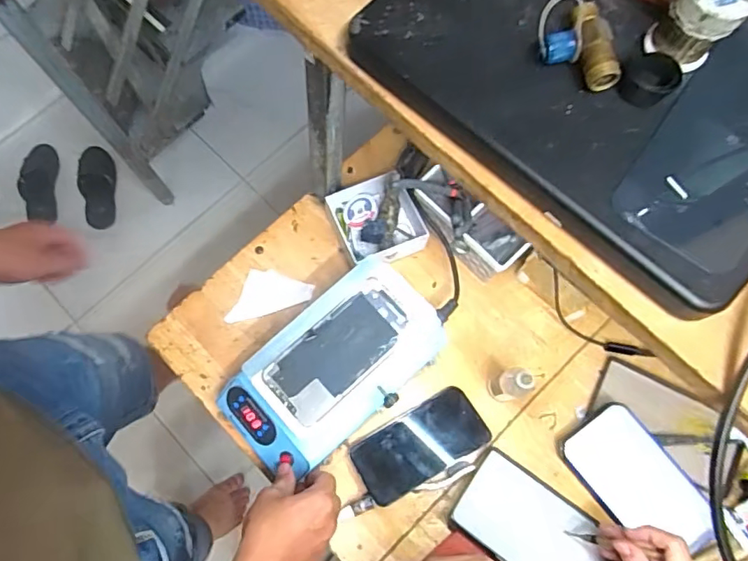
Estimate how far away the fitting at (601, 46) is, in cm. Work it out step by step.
Edge pixels: (584, 1), (605, 91)
Actual size: about 5.0 cm
Apparent size = sqrt((605 - 584)^2 + (91 - 1)^2) = 92 px
Focal length: about 540 px
Distance from the camera = focal length * actual size / apparent size = 540 * 5.0 / 92 = 29.3 cm
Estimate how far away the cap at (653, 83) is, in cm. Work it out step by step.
Edge pixels: (619, 80), (682, 80)
Actual size: about 3.4 cm
Apparent size = 682 - 619 = 63 px
Distance from the camera = focal length * actual size / apparent size = 540 * 3.4 / 63 = 29.1 cm
